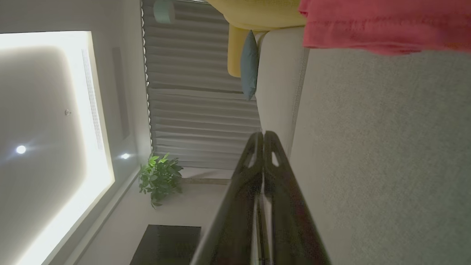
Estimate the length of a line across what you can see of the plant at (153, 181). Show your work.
Actual size ≈ 74.6 cm
Edges: (139, 191), (178, 166)
Size in the image = √((178 - 139)² + (191 - 166)²) = 46 px
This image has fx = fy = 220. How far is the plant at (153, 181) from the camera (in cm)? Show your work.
Depth = focal length · actual size / size in the image = 220 · 74.6 / 46 = 356.8 cm
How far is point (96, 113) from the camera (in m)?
2.904
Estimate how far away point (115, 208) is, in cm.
323.2
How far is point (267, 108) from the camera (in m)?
0.992
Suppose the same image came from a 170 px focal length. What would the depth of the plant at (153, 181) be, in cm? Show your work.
Depth = focal length · actual size / size in the image = 170 · 74.6 / 46 = 275.7 cm
